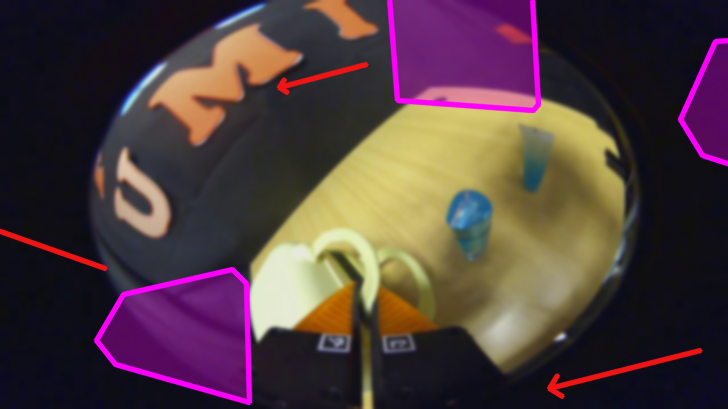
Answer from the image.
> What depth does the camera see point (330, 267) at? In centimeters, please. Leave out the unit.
15.3
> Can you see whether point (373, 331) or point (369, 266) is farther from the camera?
point (369, 266)
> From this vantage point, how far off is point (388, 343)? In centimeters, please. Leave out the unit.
5.3
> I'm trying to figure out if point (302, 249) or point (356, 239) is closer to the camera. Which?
point (356, 239)
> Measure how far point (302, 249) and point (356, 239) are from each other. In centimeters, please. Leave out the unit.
6.3
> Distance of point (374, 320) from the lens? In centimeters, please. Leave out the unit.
7.8
